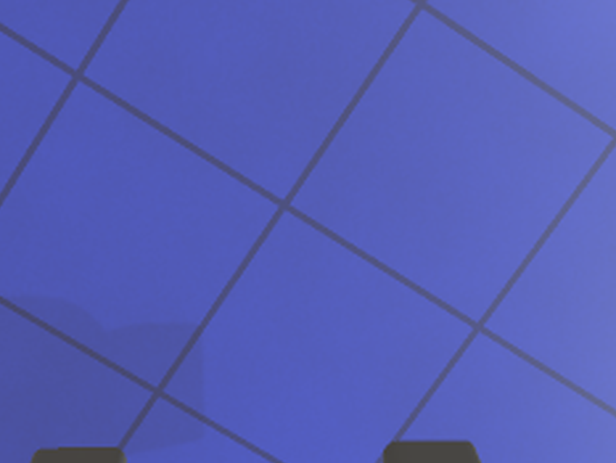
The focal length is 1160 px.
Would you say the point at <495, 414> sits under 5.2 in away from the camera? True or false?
False

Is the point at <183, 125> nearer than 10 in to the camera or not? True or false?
True

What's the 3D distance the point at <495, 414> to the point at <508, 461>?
0.3 in

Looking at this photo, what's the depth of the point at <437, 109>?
6.7 in

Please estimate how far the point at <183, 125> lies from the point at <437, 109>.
1.5 in

